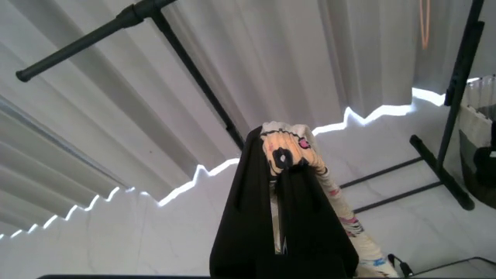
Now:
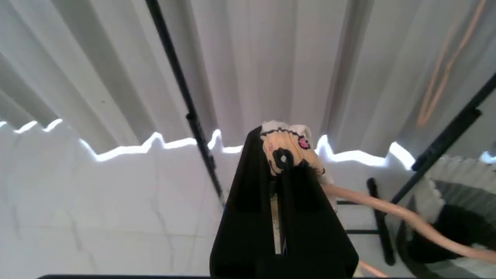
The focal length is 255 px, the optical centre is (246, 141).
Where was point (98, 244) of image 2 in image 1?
out of view
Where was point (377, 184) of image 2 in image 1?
[420, 139]
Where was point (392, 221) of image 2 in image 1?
[452, 166]
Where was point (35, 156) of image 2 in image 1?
[107, 223]
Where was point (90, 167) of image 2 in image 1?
[155, 215]
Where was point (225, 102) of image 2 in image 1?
[251, 116]
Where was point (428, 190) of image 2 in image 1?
[472, 116]
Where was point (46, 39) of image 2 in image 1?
[94, 117]
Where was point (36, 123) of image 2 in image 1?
[98, 197]
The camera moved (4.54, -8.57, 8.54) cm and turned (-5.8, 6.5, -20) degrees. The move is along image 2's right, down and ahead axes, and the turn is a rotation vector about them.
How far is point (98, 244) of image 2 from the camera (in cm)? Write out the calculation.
Match in image 1: out of view, so can't triangulate
Depth by eye ≈ 120.0 cm
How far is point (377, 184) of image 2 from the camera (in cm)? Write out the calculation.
Match in image 1: (420, 139)
Lens distortion: small
Corrected for the turn = (420, 139) rotated by (5.8, -6.5, 20) degrees = (376, 165)
Disparity in y = 165 - 184 = -19 px
Pixels from centre = 165 - 141 = 24 px
Depth = (focal length · move down - pixels from centre · move ahead) / disparity = (255 · (-8.57) - 24 · 8.54) / (-19) = (-2185.35 - 204.96) / (-19) = -2390.31 / (-19) = 125.8 cm
